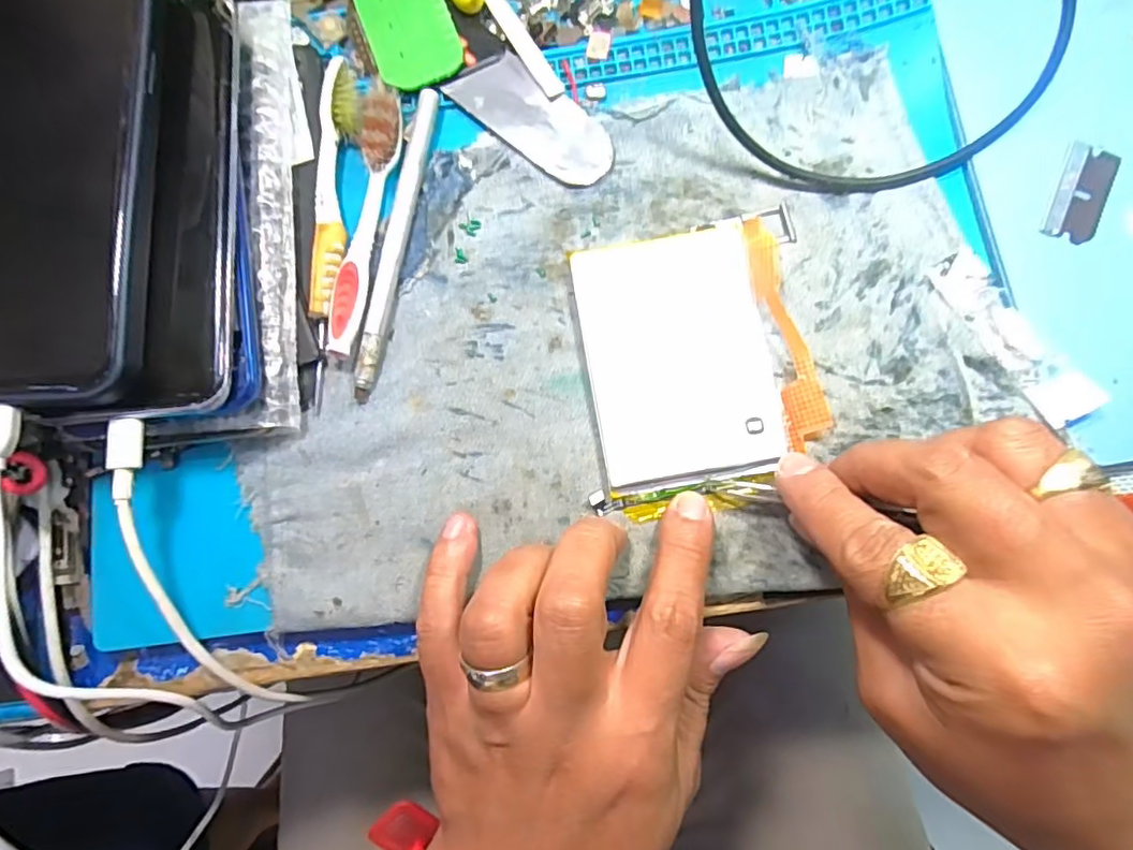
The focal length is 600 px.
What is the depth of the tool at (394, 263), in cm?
23.5
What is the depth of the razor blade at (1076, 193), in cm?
22.4
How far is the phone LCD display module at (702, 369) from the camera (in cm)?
22.3
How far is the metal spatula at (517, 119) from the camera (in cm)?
24.2
